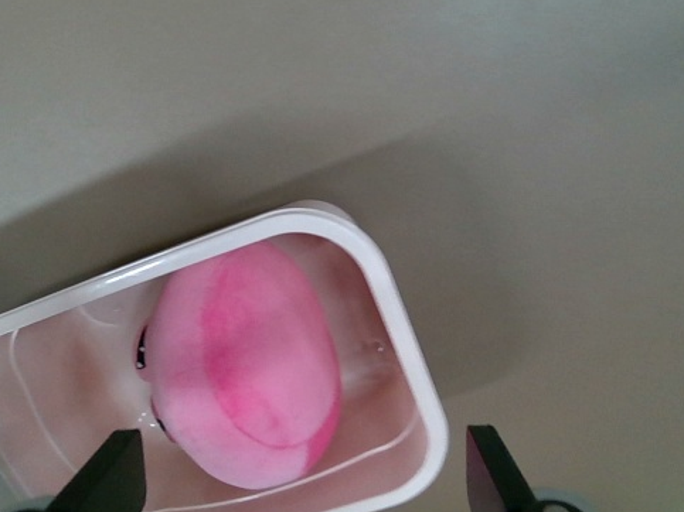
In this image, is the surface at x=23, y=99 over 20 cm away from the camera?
Yep

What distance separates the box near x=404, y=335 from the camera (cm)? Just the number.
35.9

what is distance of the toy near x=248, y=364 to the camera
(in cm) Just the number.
37.7

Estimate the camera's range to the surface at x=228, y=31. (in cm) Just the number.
43.5

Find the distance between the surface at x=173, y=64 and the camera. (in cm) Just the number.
44.5

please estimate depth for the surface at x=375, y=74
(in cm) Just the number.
44.0

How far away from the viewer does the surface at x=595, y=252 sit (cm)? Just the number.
48.4

